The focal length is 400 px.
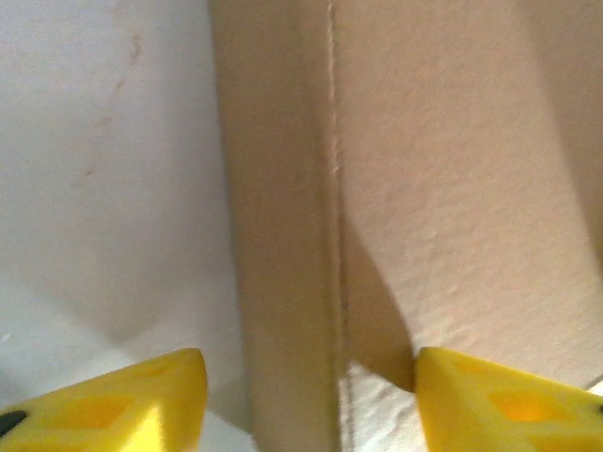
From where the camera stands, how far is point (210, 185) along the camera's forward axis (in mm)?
107

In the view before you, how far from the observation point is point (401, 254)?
85mm

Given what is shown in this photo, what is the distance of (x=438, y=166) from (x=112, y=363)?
0.316ft

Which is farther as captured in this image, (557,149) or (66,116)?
(557,149)

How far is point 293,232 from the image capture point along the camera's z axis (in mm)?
82

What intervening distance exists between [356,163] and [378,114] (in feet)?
0.043

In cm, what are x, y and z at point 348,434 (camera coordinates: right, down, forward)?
(1.0, 4.5, 8.5)

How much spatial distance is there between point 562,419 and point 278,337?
5.8cm

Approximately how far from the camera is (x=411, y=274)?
88mm

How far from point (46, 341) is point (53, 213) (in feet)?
0.101

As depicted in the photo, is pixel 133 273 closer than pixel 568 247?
Yes

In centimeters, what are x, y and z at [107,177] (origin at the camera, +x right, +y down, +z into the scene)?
(-4.6, -1.2, 9.4)

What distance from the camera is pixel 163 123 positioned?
3.85 inches

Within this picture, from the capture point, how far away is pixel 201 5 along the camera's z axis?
9.7 centimetres

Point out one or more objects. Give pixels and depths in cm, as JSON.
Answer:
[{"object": "brown paper box", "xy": [452, 182], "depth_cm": 9.4}]

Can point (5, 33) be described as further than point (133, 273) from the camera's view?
No

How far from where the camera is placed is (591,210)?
0.128m

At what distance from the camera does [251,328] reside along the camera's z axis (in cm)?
11.0
